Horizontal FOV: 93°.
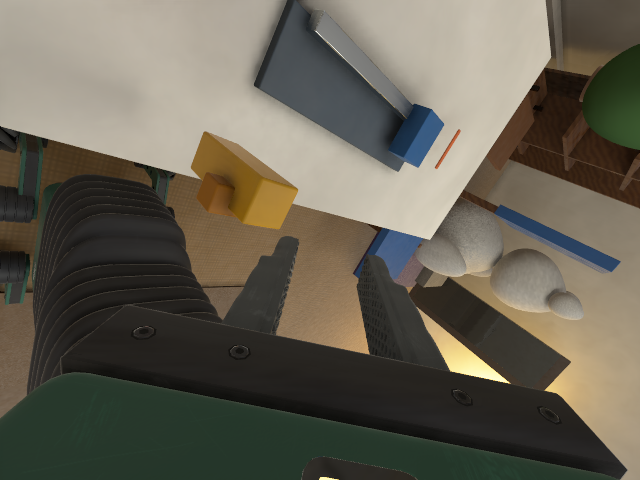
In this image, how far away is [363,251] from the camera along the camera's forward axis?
254.2 centimetres

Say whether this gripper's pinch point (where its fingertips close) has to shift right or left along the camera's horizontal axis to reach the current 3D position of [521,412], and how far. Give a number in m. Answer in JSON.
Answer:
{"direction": "right", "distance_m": 0.040}

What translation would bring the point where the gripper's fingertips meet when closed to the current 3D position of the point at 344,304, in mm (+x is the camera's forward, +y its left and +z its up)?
(2683, -228, -600)

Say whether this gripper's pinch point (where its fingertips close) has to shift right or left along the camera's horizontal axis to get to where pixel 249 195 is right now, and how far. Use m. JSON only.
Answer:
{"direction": "left", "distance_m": 0.051}

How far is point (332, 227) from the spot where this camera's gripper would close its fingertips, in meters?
1.900

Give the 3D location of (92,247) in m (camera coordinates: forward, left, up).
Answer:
(0.588, 0.445, -0.015)

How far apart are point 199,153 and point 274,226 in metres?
0.092

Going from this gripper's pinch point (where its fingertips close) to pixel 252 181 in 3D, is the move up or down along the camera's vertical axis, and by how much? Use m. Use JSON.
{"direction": "up", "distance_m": 0.052}

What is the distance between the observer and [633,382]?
9.262 feet

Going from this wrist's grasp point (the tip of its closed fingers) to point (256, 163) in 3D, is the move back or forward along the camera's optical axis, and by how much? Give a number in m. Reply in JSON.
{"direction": "forward", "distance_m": 0.037}

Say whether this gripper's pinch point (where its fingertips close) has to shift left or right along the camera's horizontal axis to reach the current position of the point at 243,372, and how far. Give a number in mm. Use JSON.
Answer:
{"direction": "left", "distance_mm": 21}

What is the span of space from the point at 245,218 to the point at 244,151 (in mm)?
77

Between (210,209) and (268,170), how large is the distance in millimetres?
50

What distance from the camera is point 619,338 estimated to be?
291.0 cm

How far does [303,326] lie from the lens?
2.590 meters

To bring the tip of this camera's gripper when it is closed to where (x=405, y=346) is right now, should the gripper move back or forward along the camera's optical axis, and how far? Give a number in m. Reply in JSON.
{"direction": "back", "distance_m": 0.085}

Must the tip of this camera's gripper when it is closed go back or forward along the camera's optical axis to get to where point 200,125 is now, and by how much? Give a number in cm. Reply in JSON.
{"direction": "forward", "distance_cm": 13.4}

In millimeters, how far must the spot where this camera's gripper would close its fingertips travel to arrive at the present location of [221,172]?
106

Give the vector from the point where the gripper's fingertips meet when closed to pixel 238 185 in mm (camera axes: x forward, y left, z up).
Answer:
(19, 60, 52)

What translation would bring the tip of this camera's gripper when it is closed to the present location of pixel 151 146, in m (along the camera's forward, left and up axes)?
(0.116, 0.174, 0.108)
